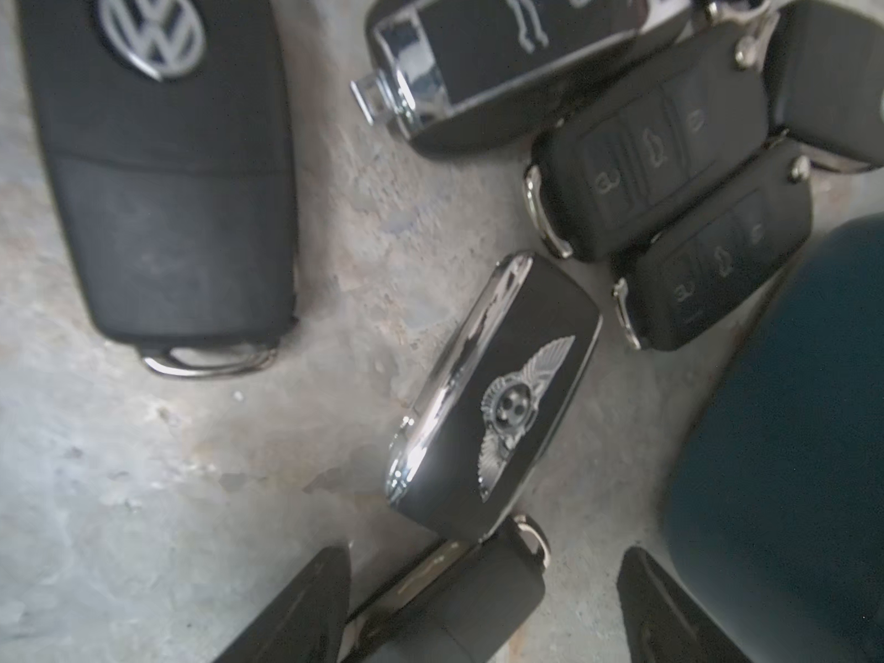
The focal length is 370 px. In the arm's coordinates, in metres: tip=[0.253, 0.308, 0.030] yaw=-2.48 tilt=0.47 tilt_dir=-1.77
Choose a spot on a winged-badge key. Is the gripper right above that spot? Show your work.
Winged-badge key: pixel (499, 396)
Where the gripper would land: (483, 556)
Offset right in the image ≈ 0.002 m
Offset up in the image ≈ 0.040 m
Image right, in the arm's axes = (cos(yaw), sin(yaw)) = (cos(-2.48), sin(-2.48)) = (-0.789, -0.614)
Image up, in the arm's axes = (-sin(yaw), cos(yaw)) = (0.614, -0.789)
Move = offset right × image right + offset up × image up = 0.002 × (-0.789, -0.614) + 0.040 × (0.614, -0.789) = (0.023, -0.033) m
Goal = tip + move = (0.253, 0.308) + (0.023, -0.033) = (0.276, 0.275) m
Length of the move = √(0.023² + (-0.033)²) = 0.040 m
Lined up (within 0.02 m)? 0.040 ≥ 0.02, so no
